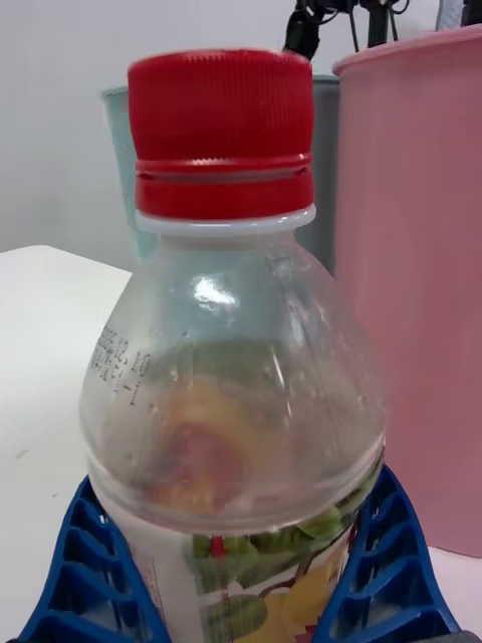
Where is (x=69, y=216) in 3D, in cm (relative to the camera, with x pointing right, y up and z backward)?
(-56.2, 36.4, -131.9)

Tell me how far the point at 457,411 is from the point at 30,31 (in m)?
1.433

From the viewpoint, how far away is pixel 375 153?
0.489ft

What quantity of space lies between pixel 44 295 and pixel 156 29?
4.271ft

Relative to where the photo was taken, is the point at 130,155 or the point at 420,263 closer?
the point at 420,263

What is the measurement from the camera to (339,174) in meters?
0.180

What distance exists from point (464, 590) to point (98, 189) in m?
1.454

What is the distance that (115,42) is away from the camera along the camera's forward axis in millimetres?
1277

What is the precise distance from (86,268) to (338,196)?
536mm

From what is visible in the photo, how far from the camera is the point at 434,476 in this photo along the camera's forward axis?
0.182 meters

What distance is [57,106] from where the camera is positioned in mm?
1198

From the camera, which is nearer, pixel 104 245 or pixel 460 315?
pixel 460 315

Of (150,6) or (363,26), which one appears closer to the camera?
(150,6)

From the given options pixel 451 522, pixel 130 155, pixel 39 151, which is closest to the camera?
pixel 451 522

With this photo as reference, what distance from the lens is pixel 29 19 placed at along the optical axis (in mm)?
1087

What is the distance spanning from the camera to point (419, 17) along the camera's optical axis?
288.9 centimetres

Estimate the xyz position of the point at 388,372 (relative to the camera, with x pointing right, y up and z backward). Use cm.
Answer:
(6.8, -2.1, -17.7)

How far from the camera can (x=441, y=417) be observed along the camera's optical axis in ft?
0.550

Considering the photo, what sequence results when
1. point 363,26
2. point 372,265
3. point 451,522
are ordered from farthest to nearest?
1. point 363,26
2. point 451,522
3. point 372,265

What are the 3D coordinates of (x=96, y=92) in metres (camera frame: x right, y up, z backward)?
(-0.457, 0.757, -1.273)

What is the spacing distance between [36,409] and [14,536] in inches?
4.69

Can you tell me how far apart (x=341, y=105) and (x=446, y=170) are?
6.3 cm

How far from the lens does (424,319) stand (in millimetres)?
155
